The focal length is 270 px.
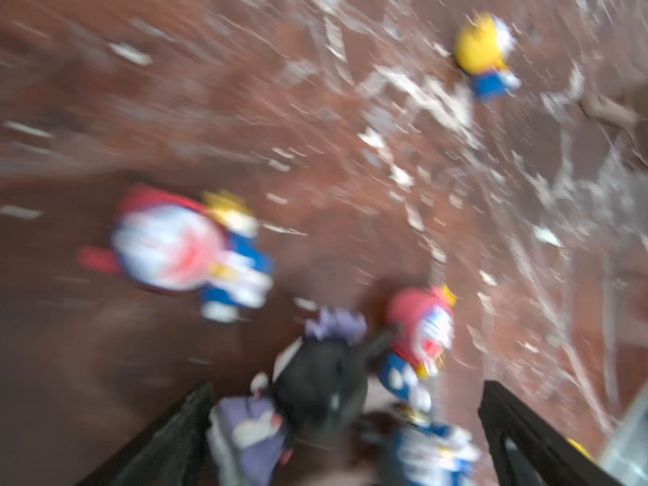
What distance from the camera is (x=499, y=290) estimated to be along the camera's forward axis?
165 mm

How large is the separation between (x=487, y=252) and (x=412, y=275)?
0.200 feet

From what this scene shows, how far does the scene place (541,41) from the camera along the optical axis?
0.729 ft

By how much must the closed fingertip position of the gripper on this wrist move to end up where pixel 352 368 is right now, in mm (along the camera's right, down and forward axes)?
(3, -10, 1)

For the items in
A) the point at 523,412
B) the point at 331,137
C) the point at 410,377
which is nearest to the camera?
the point at 523,412

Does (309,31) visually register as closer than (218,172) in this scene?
No

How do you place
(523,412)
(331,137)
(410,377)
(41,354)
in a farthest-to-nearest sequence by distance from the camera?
(331,137)
(410,377)
(41,354)
(523,412)

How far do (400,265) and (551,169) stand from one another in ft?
0.550

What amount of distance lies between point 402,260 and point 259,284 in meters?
0.078

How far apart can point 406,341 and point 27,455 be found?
0.413 feet

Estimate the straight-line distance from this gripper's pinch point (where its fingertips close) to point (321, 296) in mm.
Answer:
42

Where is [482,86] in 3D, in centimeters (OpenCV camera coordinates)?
(10.6, -9.6, 17.1)

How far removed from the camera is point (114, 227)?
0.339ft

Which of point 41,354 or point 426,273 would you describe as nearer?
point 41,354

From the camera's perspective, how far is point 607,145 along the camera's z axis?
240mm

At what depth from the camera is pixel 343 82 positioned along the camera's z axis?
145mm

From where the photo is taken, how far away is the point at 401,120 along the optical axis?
0.155 metres

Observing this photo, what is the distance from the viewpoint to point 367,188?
141 millimetres

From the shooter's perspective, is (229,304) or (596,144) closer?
(229,304)

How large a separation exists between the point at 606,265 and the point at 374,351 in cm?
25.0

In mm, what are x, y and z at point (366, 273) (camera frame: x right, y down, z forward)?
(22, 14, 134)

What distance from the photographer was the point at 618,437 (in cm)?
18.8

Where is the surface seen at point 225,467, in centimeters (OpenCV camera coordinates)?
(-2.8, 6.0, 8.1)

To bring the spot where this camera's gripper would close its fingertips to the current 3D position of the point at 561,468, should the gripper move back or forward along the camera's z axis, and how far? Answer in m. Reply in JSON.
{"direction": "back", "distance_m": 0.038}

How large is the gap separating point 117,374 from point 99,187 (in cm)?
6.1

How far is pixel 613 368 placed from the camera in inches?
7.76

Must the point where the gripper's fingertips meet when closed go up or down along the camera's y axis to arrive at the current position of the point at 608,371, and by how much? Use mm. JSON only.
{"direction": "down", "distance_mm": 44}
